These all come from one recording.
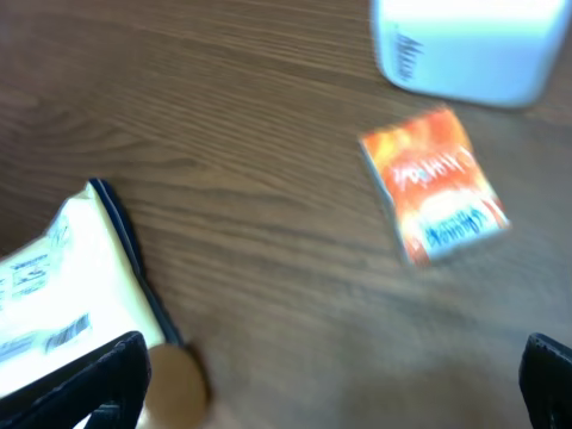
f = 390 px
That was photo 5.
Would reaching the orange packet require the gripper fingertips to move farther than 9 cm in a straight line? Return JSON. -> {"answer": true}
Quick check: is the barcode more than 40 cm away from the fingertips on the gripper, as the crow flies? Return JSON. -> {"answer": false}
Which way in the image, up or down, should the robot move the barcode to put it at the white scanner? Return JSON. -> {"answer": "up"}
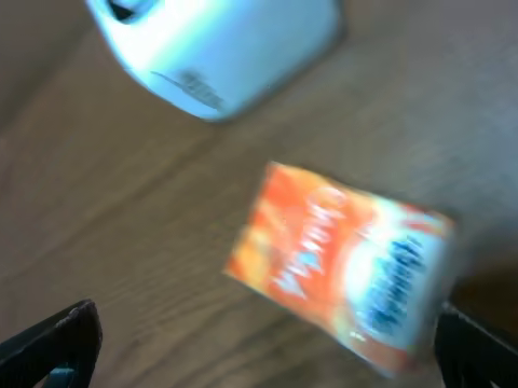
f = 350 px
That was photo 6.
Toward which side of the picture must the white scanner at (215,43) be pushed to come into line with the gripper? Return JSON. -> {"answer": "right"}
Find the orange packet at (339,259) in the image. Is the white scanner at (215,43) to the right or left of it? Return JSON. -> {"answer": "left"}
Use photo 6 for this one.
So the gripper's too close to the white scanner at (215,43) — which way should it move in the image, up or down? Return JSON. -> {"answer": "down"}
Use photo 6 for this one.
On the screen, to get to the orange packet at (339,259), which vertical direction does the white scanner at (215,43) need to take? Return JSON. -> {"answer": "down"}
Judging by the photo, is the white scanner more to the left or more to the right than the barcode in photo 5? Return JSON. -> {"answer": "right"}
